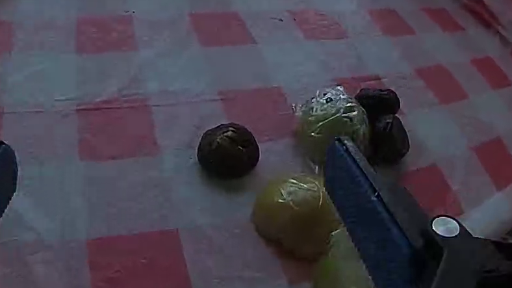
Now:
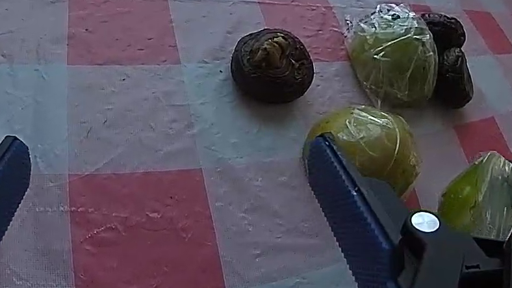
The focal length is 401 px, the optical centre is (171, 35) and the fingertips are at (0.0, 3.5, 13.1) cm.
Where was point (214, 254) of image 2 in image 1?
[187, 284]
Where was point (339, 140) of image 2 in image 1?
[274, 202]
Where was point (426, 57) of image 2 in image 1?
[354, 130]
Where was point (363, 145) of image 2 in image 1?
[292, 205]
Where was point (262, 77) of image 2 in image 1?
[218, 161]
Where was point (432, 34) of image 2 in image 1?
[363, 108]
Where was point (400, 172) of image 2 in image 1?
[324, 222]
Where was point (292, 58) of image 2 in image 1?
[240, 146]
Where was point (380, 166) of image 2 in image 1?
[306, 218]
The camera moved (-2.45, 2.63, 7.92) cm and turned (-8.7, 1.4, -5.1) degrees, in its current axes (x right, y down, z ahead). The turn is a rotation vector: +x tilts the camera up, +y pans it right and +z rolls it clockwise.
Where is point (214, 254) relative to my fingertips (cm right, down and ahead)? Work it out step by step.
Same point in image 1: (187, 284)
Lens distortion: too large to triangulate
Depth ≈ 14.1 cm
Right of the camera ≈ 1.7 cm
Down from the camera ≈ 8.6 cm
Offset = (right, down, depth) - fingertips = (1.7, 8.6, 14.1) - (0.0, 3.5, 13.1) = (1.7, 5.1, 1.0) cm
Would the fingertips close on that exact spot? no
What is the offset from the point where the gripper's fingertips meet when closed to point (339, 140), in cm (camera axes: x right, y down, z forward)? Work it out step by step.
Same point in image 1: (274, 202)
Lens distortion: noticeable, but triangulation still works here
Without the rotation = (274, 202) rotated by (8.7, -1.4, 5.1) degrees = (247, 141)
Disparity in x = 247 - 339 = -92 px
Pixels from centre = 247 - 171 = 76 px
Depth = (focal length × move right - pixels from centre × move ahead) / disparity = (401 × (-2.45) - 76 × 7.92) / (-92) = (-982.45 - 601.92) / (-92) = -1584.37 / (-92) = 17.2 cm
Right of the camera ≈ 7.9 cm
Down from the camera ≈ 4.9 cm
Offset = (right, down, depth) - fingertips = (7.9, 4.9, 17.2) - (0.0, 3.5, 13.1) = (7.9, 1.4, 4.1) cm
Would the fingertips close on that exact spot? no
